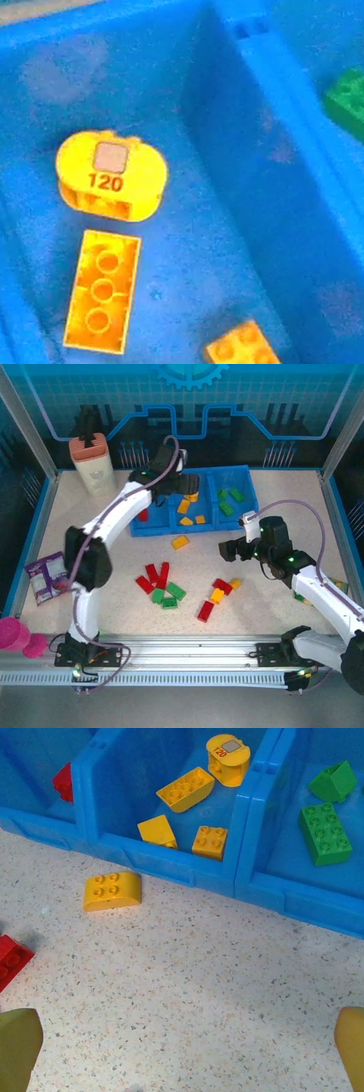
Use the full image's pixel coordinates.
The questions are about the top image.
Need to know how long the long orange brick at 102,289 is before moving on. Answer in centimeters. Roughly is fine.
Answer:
It comes to about 6cm.
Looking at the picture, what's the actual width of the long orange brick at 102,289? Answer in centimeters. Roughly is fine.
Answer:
I'd estimate 3cm.
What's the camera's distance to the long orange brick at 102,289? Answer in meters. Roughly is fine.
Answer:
The depth is 0.30m.
